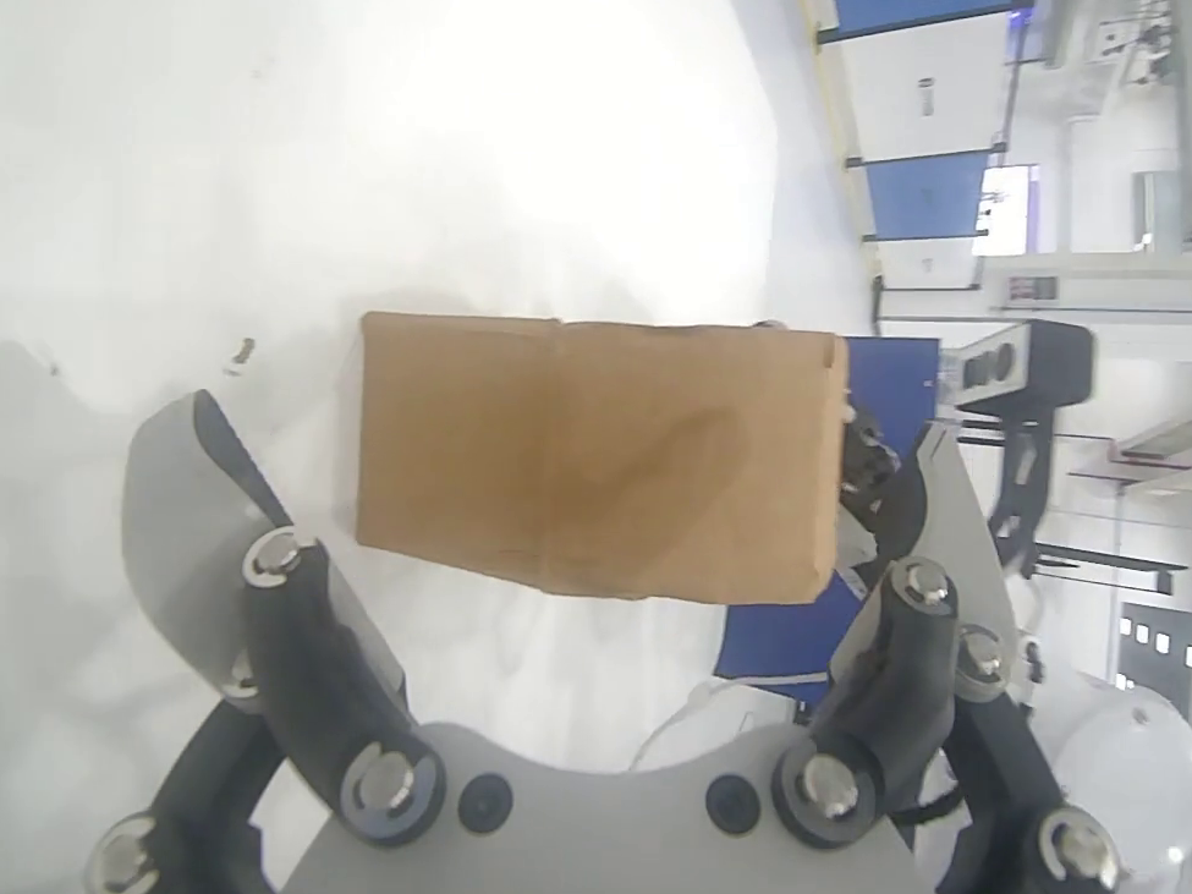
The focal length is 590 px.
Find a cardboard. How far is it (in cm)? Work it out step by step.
Position in the image: (577, 459)
Edges: (595, 594), (606, 324)
Span in pixels = sqrt((606 - 595)^2 + (594 - 324)^2) = 270 px
Actual span ≈ 7.5 cm
Distance = focal length * actual span / span in pixels = 590 * 7.5 / 270 = 16.4 cm
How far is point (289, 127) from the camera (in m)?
0.168
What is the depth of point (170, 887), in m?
0.060
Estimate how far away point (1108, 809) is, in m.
0.210
